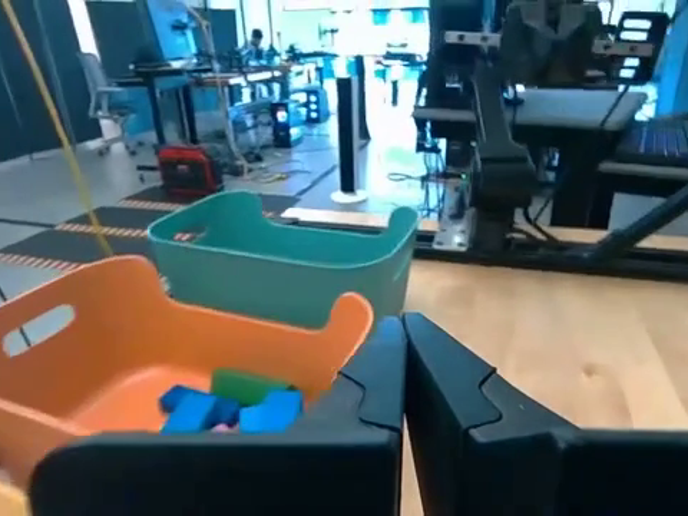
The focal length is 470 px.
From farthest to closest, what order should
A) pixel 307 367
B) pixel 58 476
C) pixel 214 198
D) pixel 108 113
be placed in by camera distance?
pixel 108 113
pixel 214 198
pixel 307 367
pixel 58 476

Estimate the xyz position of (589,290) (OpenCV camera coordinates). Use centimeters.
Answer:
(31.3, 4.1, 57.9)

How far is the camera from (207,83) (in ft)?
14.122

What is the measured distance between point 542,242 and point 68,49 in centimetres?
541.3

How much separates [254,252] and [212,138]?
14.319 feet

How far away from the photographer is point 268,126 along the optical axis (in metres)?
4.966

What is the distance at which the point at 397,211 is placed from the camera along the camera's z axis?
1.805 feet

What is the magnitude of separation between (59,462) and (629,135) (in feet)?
4.750

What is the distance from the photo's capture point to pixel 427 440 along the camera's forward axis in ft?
0.271

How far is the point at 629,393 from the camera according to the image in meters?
0.408

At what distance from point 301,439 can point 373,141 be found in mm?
4723

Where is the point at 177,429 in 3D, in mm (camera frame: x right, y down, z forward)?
(-127, 130, 354)

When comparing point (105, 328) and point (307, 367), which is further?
point (105, 328)

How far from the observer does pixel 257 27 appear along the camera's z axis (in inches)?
182.40

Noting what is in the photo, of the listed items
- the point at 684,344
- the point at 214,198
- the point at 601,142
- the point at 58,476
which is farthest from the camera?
the point at 601,142

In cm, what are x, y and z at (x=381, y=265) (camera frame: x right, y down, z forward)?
(3.5, 0.7, 42.1)

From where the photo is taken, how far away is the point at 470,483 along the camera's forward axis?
0.060 meters

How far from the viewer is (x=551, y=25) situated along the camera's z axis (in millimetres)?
384

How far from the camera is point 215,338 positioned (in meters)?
0.427

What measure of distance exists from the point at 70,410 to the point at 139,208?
3.511 metres

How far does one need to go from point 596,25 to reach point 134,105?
207.79 inches

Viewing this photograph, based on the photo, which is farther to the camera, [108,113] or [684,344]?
[108,113]

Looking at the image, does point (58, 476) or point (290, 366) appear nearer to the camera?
point (58, 476)
